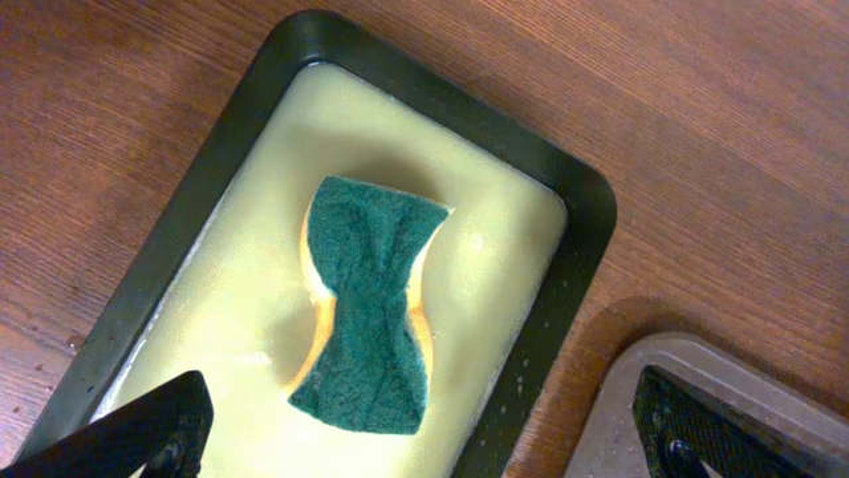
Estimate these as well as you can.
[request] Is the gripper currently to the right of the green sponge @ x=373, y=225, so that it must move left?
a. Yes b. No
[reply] a.
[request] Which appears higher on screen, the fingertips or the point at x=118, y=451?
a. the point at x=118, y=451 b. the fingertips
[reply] b.
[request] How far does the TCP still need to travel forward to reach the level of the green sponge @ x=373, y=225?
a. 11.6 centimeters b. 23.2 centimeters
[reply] a.
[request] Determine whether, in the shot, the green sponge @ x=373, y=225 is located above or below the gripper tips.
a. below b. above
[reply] b.
